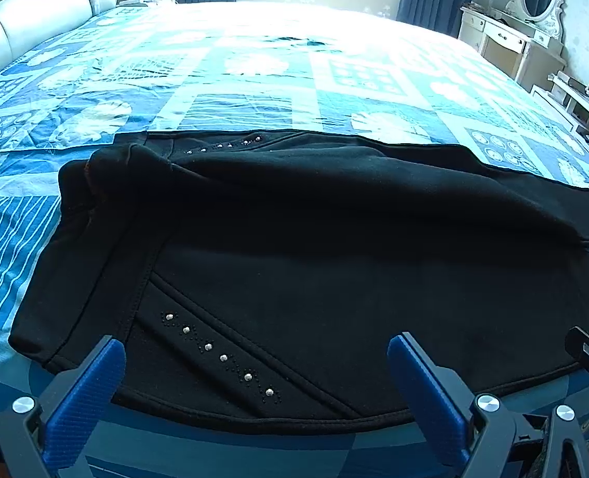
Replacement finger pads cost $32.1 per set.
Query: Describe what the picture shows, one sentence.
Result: A black piece of clothing with metallic studs is spread on a blue and white patterned bed cover, with blue-padded gripper fingers in front and pale furniture in the background.
Query: Check: the blue patchwork cover at x=258, y=83 nearer than 40 inches to camera? Return a boolean.
Result: true
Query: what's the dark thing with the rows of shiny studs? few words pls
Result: a black garment
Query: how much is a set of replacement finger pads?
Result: A set costs $32.1.
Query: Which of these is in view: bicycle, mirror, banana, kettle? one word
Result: mirror
